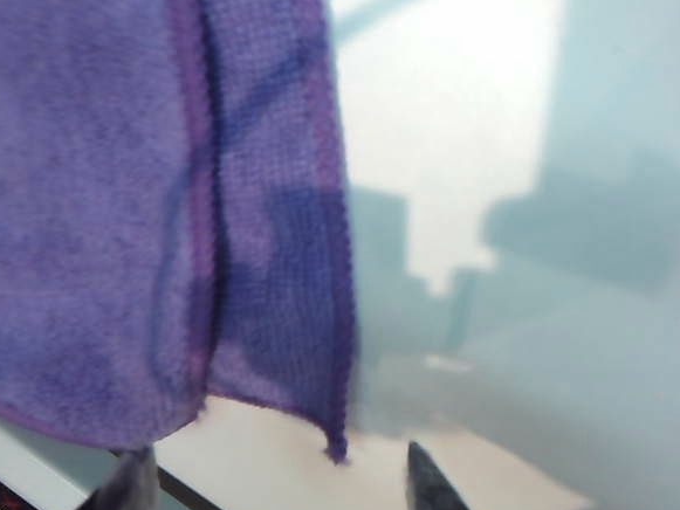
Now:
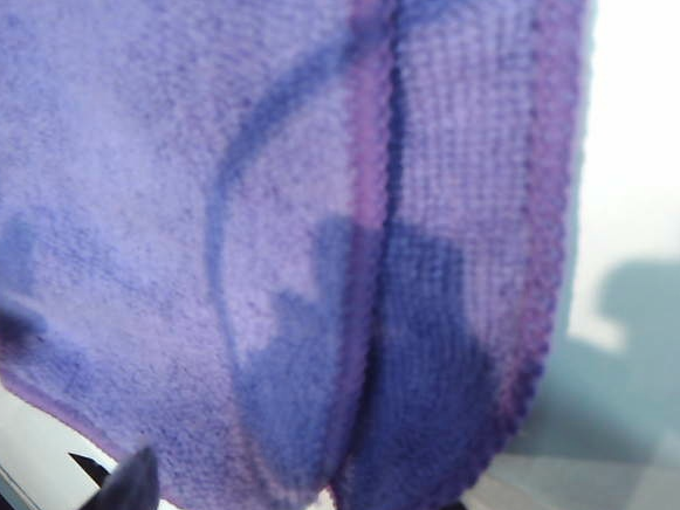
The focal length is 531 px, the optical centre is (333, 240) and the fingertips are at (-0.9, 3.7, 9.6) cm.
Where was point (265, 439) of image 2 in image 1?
[138, 354]
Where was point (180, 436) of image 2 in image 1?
[62, 376]
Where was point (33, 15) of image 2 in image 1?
out of view
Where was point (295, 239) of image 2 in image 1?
[147, 167]
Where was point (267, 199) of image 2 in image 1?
[120, 135]
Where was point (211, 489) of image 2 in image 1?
[94, 413]
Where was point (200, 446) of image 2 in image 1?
[82, 380]
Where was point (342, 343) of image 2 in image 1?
[193, 250]
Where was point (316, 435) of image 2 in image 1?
[181, 336]
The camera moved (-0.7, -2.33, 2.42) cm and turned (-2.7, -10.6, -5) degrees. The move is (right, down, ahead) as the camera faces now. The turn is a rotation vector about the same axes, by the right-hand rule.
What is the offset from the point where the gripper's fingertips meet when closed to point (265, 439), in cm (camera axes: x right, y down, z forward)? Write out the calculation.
Same point in image 1: (138, 354)
Lens distortion: small
Without the rotation = (138, 354) rotated by (2.7, 10.6, 5) degrees = (237, 311)
Shift in y = 311 − 439 = -128 px
Pixels from centre = 311 − 240 = 71 px
Depth = (focal length × move down − pixels from centre × move ahead) ÷ shift = (531 × (-2.33) − 71 × 2.42) ÷ (-128) = (-1237.23 − 171.82) ÷ (-128) = -1409.05 ÷ (-128) = 11.0 cm
Right of the camera = (x − centre x) × depth ÷ focal length = (265 − 333) × 11.0 ÷ 531 = -1.4 cm
Down from the camera = (y − centre y) × depth ÷ focal length = (439 − 240) × 11.0 ÷ 531 = 4.1 cm
From the fingertips = (right, down, depth) − fingertips = (-1.4, 4.1, 11.0) − (-0.9, 3.7, 9.6) = (-0.5, 0.4, 1.4) cm
Between the fingers? maybe
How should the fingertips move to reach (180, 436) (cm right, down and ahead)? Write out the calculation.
Same point in image 1: (62, 376)
Lens distortion: small
Without the rotation = (62, 376) rotated by (2.7, 10.6, 5) degrees = (170, 323)
Shift in y = 323 − 436 = -113 px
Pixels from centre = 323 − 240 = 83 px
Depth = (focal length × move down − pixels from centre × move ahead) ÷ shift = (531 × (-2.33) − 83 × 2.42) ÷ (-113) = (-1237.23 − 200.86) ÷ (-113) = -1438.09 ÷ (-113) = 12.7 cm
Right of the camera = (x − centre x) × depth ÷ focal length = (180 − 333) × 12.7 ÷ 531 = -3.7 cm
Down from the camera = (y − centre y) × depth ÷ focal length = (436 − 240) × 12.7 ÷ 531 = 4.7 cm
From the fingertips = (right, down, depth) − fingertips = (-3.7, 4.7, 12.7) − (-0.9, 3.7, 9.6) = (-2.8, 1.0, 3.1) cm
Between the fingers? no
